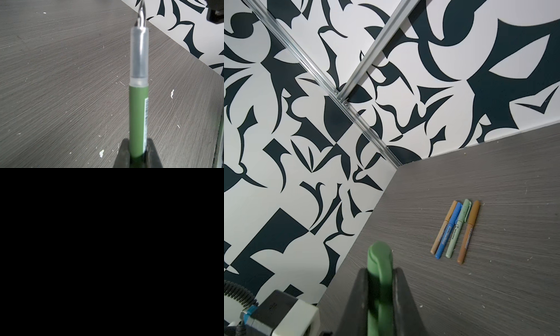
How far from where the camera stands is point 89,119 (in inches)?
10.22

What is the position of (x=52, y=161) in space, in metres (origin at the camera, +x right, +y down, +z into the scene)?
(-0.086, 0.108, 0.216)

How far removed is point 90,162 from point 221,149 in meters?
0.300

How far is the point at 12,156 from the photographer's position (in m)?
0.214

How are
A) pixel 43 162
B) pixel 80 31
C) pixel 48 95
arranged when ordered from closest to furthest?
pixel 43 162 → pixel 48 95 → pixel 80 31

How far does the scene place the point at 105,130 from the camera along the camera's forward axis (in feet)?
0.826

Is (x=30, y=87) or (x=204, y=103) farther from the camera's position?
(x=204, y=103)

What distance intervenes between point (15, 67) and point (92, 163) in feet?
0.781

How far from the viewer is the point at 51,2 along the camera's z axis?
1.553 ft

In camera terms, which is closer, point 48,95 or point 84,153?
point 84,153

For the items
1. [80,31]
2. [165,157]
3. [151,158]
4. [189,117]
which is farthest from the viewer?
[80,31]

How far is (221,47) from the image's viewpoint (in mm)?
448

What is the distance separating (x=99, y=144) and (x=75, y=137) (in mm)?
44

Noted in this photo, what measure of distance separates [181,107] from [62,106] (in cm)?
28.8

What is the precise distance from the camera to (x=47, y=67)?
0.310 meters

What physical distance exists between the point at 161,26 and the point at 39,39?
1.762ft

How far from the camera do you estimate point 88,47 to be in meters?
0.377

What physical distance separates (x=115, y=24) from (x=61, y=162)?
0.442m

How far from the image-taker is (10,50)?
318 millimetres

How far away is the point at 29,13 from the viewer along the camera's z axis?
1.346ft

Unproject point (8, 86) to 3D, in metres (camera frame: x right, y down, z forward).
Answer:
(-0.185, 0.003, 0.271)

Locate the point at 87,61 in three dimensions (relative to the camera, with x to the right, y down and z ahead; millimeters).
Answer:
(-62, -56, 343)
